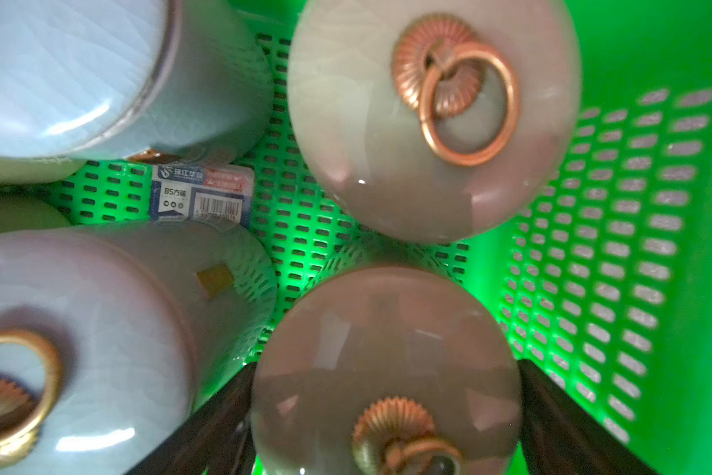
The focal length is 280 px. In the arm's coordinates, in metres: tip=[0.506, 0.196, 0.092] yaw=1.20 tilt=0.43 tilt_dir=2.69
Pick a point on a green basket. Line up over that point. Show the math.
Green basket: at (627, 282)
Where the gripper would land: (386, 379)
Gap right in the image ≈ 0.083 m
Gap up in the image ≈ 0.030 m
Image right, in the arm's axes = (cos(yaw), sin(yaw)) = (cos(1.20), sin(1.20)) = (0.362, 0.932)
Image up, in the arm's axes = (-sin(yaw), cos(yaw)) = (-0.932, 0.362)
Move = gap right * image right + gap up * image up = 0.083 * (0.362, 0.932) + 0.030 * (-0.932, 0.362) = (0.002, 0.088) m
Target = tip + move = (0.506, 0.196) + (0.002, 0.088) = (0.508, 0.284) m
Distance to move = sqrt(0.002^2 + 0.088^2) = 0.088 m
Lined up before the move (within 0.02 m)? 0.088 >= 0.02, so no
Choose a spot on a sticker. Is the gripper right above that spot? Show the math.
Sticker: at (198, 193)
Where the gripper would land: (386, 379)
Gap right in the image ≈ -0.103 m
Gap up in the image ≈ 0.060 m
Image right, in the arm's axes = (cos(yaw), sin(yaw)) = (cos(1.20), sin(1.20)) = (0.362, 0.932)
Image up, in the arm's axes = (-sin(yaw), cos(yaw)) = (-0.932, 0.362)
Move = gap right * image right + gap up * image up = -0.103 * (0.362, 0.932) + 0.060 * (-0.932, 0.362) = (-0.093, -0.074) m
Target = tip + move = (0.506, 0.196) + (-0.093, -0.074) = (0.413, 0.122) m
Distance to move = sqrt((-0.093)^2 + (-0.074)^2) = 0.119 m
Lined up (within 0.02 m)? 0.119 >= 0.02, so no
